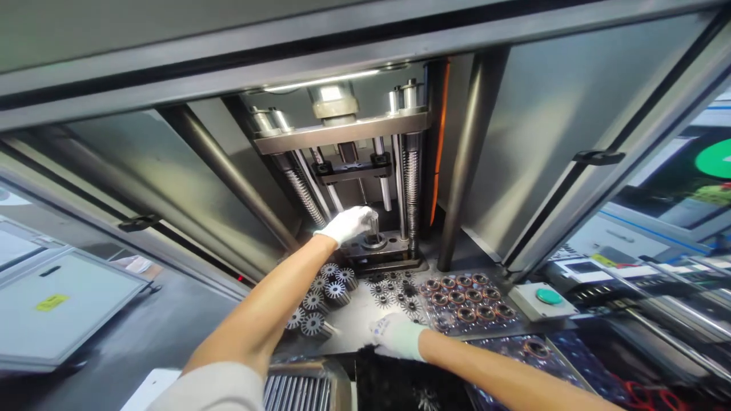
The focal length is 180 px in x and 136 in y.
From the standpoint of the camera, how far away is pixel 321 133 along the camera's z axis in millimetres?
264

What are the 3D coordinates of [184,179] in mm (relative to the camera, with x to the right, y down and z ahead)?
(-375, -73, 381)

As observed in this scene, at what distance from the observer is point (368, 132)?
268 millimetres

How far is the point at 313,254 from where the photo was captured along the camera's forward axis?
29.1 cm

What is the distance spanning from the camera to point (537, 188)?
384mm

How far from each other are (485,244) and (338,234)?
1.811 ft

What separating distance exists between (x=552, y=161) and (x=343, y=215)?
428 mm

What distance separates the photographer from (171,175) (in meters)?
0.364

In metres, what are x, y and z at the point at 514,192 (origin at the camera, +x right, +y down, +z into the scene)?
(0.385, -0.042, 0.447)

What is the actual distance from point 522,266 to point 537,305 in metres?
0.104

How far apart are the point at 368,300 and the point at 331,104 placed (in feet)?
1.993

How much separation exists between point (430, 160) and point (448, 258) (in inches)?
14.47

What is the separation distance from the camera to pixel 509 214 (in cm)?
48.2

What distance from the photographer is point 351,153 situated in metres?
0.336

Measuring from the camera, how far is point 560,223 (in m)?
0.311

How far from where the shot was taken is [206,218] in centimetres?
43.0

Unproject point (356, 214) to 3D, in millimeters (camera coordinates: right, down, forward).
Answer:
(-9, 27, 406)

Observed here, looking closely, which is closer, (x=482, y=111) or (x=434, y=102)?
(x=482, y=111)

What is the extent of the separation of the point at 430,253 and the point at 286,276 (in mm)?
508
